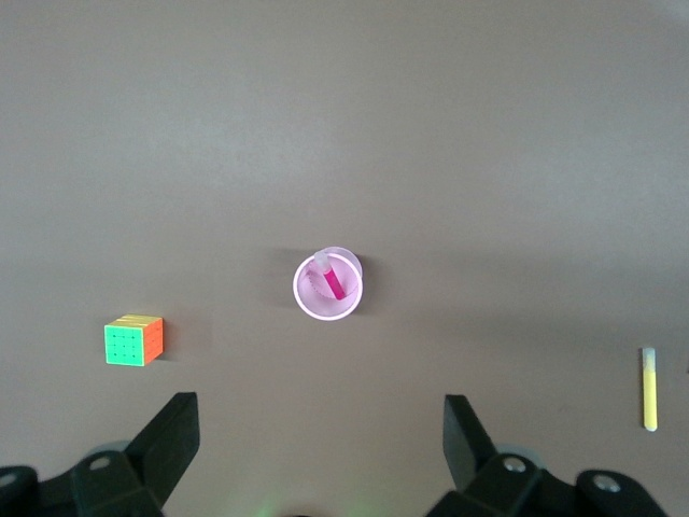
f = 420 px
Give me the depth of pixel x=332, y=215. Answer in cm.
Roughly 62.2 centimeters.
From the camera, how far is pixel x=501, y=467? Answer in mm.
Roughly 104 millimeters.
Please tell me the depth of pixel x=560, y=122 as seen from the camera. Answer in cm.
Roughly 58.1 centimeters.
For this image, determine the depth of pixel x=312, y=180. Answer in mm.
Roughly 616 millimeters.
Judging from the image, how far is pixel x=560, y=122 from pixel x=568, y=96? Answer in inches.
Roughly 1.4 inches.
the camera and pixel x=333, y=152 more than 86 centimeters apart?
No.
